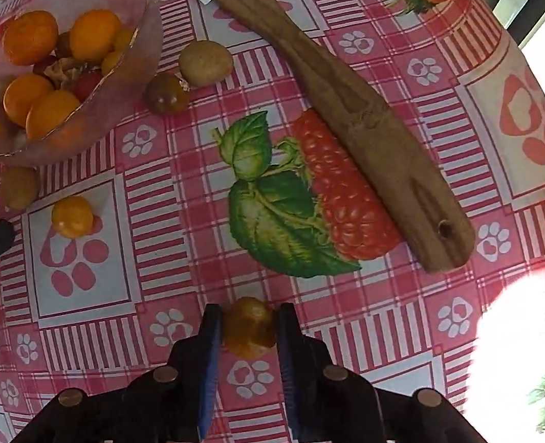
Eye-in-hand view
What is the depth value of the spot at [395, 355] (cm)? ~12.2 cm
Determine the distance from the spot at [133, 234] to the spot at [479, 417]. Give it in cm. ~19.6 cm
What is the distance between the camera and the spot at [479, 417] (cm)? ~11.0 cm
Quick one: depth of the spot at [436, 285] (cm)? ~12.6 cm
What's the camera's distance to the spot at [133, 234] (cm)? ~13.7 cm
So how far away from us is the spot at [253, 61] in this picture (cm)? ~15.3 cm
Report the depth value at the spot at [372, 77]. Give it in cm. ~14.7 cm
Work out how far the spot at [209, 69] is from the camera's viewpoint. Give it in cm. ~13.5 cm
